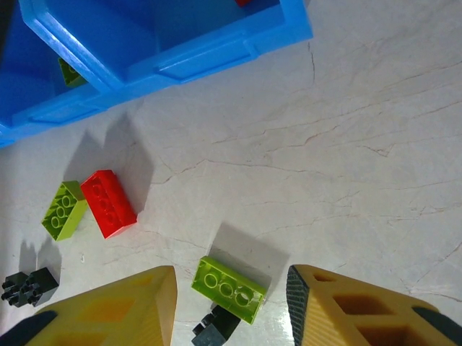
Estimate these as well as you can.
Operator: sideways and vertical correction to aim the gripper at the black cube seen at column 216, row 328? (in mm) A rough figure will do. Answer in a sentence.
Robot: Move 11 millimetres to the left and 145 millimetres down.
Operator: How far does the hand have to reach forward to get level with the black cube seen at column 216, row 328? (in mm) A rough figure will do. Tell me briefly.
Robot: About 85 millimetres, forward only.
